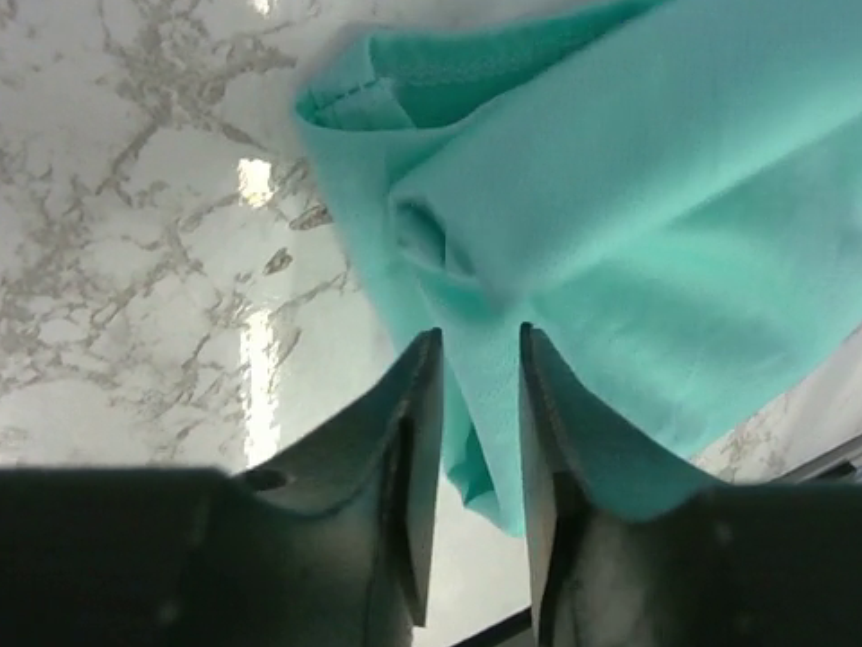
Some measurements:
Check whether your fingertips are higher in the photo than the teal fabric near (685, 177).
no
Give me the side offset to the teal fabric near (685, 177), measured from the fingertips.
right by 0.05 m
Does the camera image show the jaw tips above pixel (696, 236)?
no
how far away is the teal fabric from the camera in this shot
0.16 m
